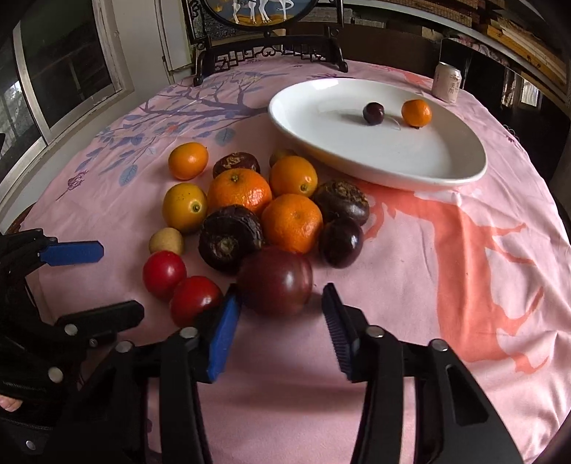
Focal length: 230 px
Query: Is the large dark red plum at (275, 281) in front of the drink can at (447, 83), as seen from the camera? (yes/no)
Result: Yes.
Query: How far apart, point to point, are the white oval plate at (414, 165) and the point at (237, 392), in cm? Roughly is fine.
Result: 23
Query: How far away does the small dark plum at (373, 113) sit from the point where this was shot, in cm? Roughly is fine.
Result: 22
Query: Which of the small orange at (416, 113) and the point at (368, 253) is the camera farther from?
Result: small orange at (416, 113)
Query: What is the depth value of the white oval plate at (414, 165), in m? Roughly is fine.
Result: 0.18
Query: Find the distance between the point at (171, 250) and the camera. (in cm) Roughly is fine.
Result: 13
